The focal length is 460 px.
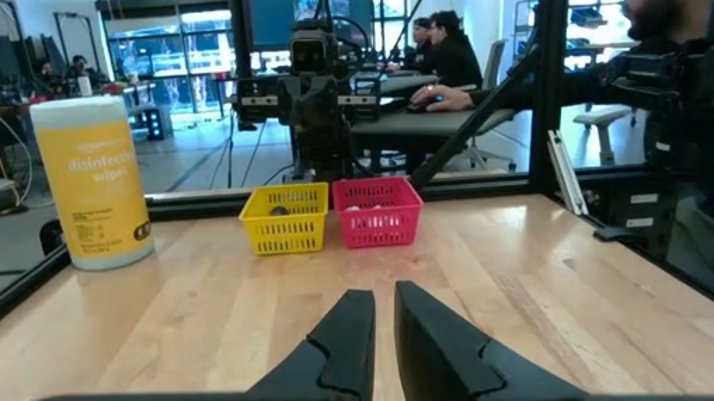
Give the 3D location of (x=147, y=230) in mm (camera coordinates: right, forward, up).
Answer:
(-291, 618, -42)

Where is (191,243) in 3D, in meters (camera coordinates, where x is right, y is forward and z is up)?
(-0.242, 0.651, -0.063)

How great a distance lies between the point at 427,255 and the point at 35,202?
14.811 ft

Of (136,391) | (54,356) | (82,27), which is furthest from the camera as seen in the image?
(82,27)

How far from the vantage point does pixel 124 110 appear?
573 millimetres

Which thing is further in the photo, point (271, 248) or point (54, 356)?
point (271, 248)

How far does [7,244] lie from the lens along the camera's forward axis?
119.49 inches

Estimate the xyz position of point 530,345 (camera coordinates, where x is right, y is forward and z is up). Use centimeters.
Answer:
(14.7, 38.6, -12.3)

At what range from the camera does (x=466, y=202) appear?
0.755 metres

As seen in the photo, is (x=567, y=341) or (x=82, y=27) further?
(x=82, y=27)

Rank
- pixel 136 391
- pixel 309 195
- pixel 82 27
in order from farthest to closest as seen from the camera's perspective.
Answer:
pixel 82 27
pixel 309 195
pixel 136 391

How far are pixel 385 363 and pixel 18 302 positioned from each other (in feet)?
1.422

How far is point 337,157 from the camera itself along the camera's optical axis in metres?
0.740

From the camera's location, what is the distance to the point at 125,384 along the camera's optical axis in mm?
360

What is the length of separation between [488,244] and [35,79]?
5.176m

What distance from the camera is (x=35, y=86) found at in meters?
4.345

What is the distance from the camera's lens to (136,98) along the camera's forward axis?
4811 mm

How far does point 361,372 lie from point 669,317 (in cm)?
45.6

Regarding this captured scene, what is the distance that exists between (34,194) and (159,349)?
15.647 ft

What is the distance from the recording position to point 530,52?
0.726 metres

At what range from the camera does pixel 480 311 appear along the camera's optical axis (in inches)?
17.34

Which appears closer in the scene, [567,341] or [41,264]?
[567,341]

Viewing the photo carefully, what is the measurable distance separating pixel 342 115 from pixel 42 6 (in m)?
5.549
